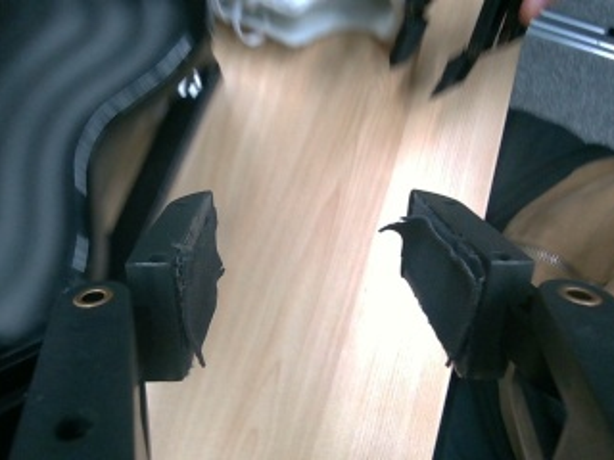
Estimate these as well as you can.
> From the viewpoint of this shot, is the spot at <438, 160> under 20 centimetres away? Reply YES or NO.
NO
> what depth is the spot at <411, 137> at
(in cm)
I'd say 36.0 centimetres.
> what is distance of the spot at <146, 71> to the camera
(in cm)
I'd say 23.8 centimetres.
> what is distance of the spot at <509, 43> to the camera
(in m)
0.286 metres, roughly.
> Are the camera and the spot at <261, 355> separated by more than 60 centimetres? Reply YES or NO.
NO
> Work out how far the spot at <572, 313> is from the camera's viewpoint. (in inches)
That's 2.7 inches.
